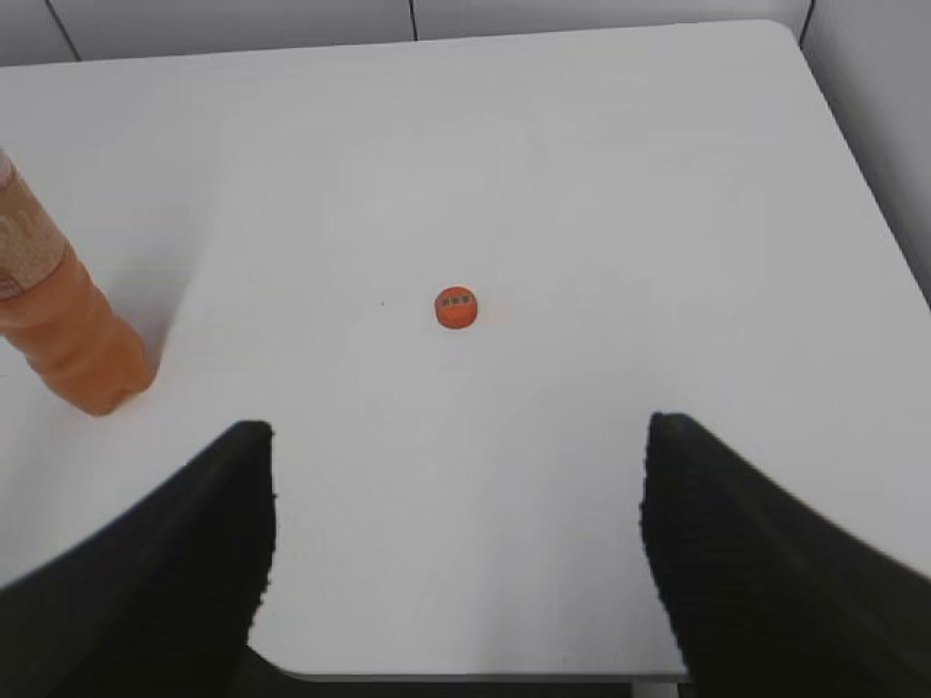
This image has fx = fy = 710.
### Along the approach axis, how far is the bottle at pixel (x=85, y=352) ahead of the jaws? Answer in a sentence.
In the pointing direction, the distance still to close between the jaws and the bottle at pixel (x=85, y=352) is 11.4 in.

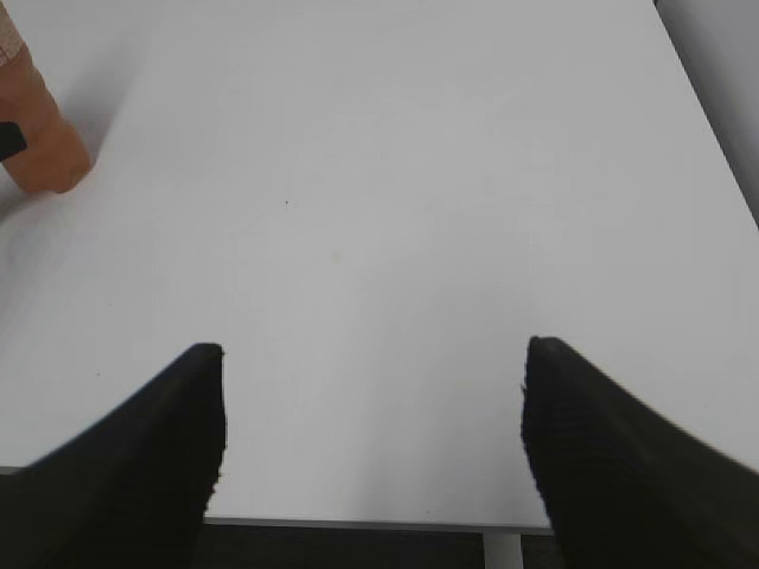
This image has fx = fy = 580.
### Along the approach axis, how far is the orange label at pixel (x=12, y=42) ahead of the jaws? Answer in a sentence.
In the pointing direction, the distance still to close between the jaws and the orange label at pixel (x=12, y=42) is 12.5 in.

